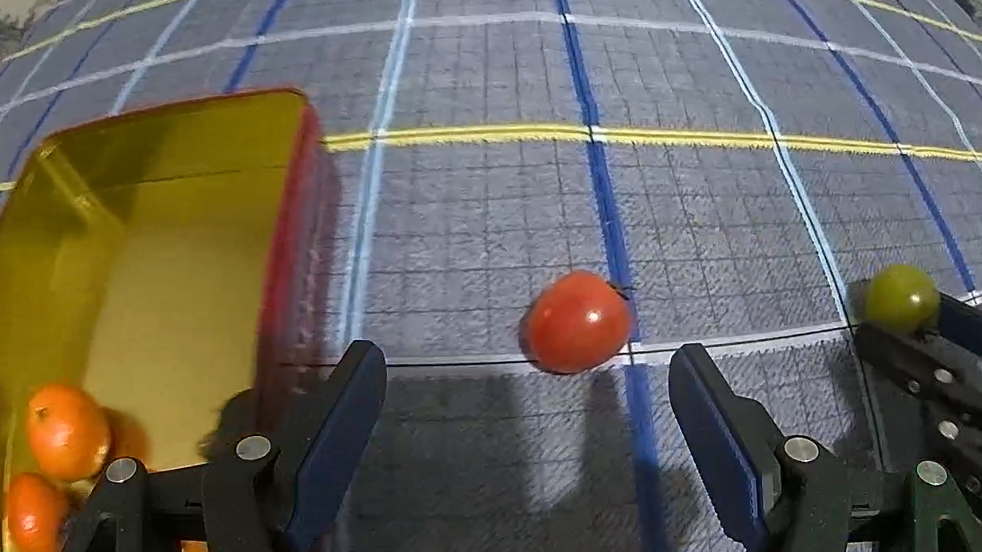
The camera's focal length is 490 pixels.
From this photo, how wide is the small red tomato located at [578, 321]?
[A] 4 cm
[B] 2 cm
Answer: A
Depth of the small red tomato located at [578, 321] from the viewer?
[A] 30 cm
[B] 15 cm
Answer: B
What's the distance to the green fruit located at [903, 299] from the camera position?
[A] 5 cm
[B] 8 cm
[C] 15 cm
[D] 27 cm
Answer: C
